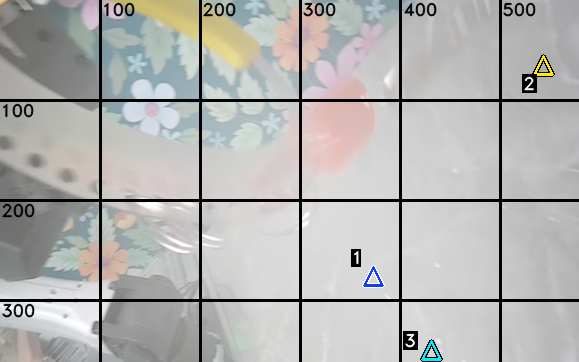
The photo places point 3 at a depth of 342 mm.
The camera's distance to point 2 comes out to 463 mm.
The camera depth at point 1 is 426 mm.
